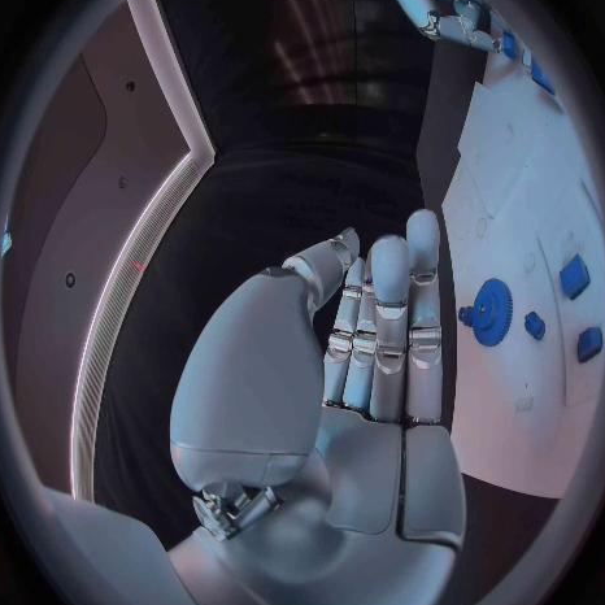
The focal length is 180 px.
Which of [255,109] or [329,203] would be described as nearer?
[329,203]

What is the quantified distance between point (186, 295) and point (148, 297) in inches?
15.68

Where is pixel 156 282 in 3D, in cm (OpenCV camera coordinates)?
(-95.8, -10.5, 91.4)

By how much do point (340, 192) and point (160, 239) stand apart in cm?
133.5

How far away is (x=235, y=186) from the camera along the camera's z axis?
1.079m

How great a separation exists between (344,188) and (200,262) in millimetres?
837

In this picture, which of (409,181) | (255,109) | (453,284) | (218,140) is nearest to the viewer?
(453,284)

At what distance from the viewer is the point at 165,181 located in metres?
1.068

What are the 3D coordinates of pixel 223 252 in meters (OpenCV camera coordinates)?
(-0.407, -0.207, 0.843)

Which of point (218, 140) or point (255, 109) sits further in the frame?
point (218, 140)

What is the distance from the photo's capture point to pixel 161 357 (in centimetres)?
70.2

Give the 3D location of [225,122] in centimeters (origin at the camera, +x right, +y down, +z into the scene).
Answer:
(-71.1, -130.9, 118.3)

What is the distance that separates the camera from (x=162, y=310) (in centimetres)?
80.6

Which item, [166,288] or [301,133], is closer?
[166,288]

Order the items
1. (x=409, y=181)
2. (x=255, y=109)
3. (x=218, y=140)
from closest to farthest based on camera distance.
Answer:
(x=409, y=181), (x=255, y=109), (x=218, y=140)

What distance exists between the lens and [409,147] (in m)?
0.845

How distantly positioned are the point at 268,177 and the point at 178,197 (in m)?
0.852

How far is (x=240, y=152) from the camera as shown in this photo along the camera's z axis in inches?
52.04

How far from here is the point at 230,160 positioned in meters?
1.310

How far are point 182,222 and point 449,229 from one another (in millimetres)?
1504

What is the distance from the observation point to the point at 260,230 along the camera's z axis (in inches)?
32.97

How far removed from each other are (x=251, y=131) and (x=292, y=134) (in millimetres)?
401

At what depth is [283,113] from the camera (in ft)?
3.355
